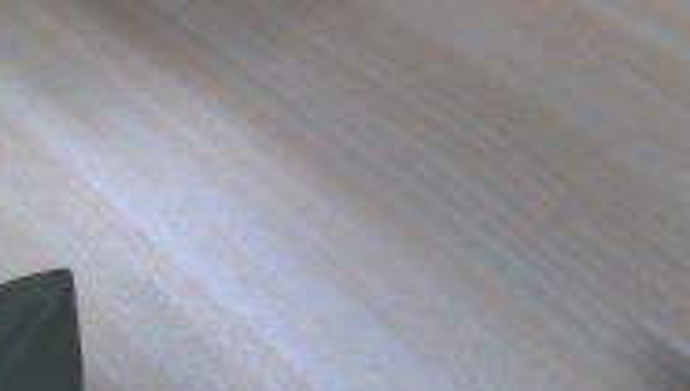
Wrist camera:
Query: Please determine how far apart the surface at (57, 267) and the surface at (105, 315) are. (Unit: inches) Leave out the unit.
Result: 0.5
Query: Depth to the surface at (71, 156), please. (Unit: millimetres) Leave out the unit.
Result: 124
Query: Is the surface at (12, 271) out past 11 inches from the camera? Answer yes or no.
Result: No
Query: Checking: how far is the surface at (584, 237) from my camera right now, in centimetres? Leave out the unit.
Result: 11.6
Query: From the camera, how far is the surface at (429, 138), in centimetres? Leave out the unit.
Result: 12.6
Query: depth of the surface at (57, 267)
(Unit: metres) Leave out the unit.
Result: 0.113
